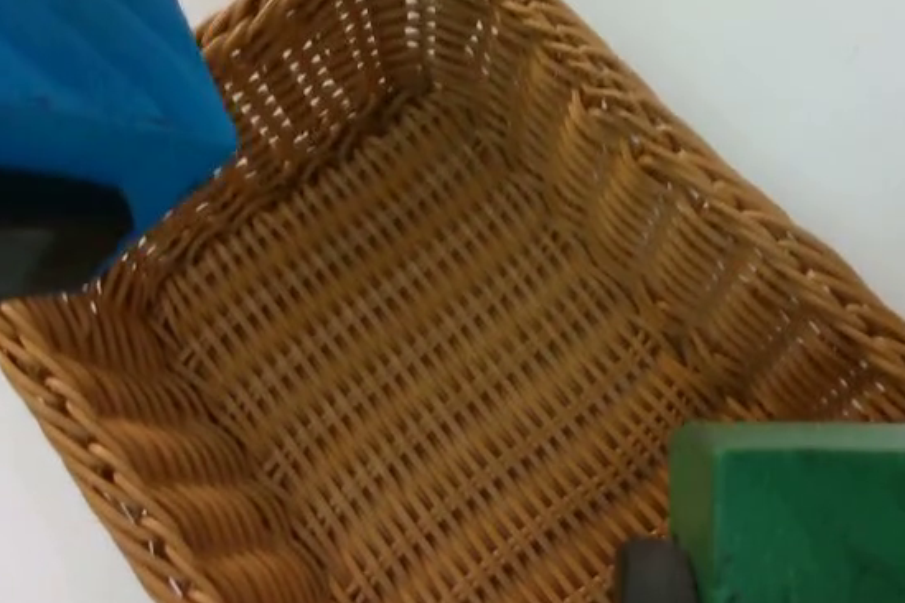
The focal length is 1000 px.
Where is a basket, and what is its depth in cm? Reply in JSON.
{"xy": [365, 407], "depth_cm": 33.0}
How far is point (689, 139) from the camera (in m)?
0.29
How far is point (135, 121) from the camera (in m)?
0.15
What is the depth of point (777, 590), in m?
0.10
